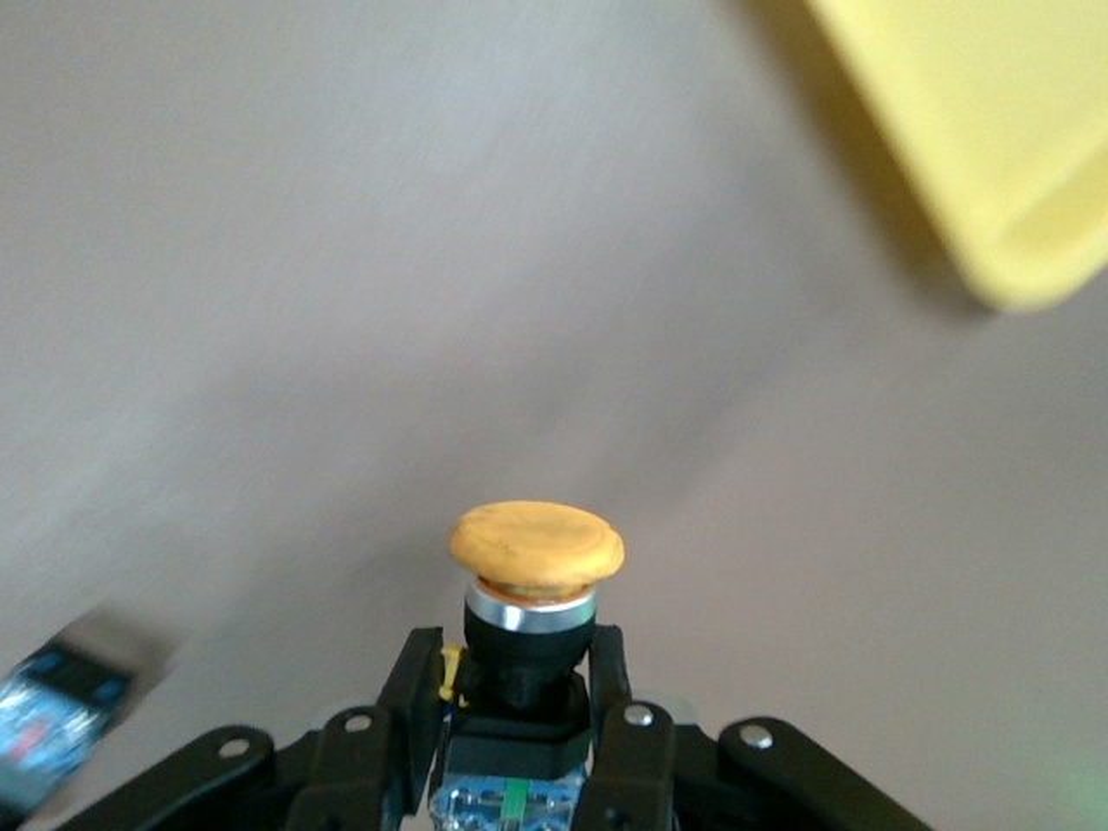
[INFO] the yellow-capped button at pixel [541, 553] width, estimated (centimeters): 3.7
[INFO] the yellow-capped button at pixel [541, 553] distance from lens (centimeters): 13.7
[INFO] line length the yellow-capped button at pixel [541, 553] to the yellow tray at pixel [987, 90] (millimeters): 265
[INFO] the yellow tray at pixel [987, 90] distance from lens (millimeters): 262
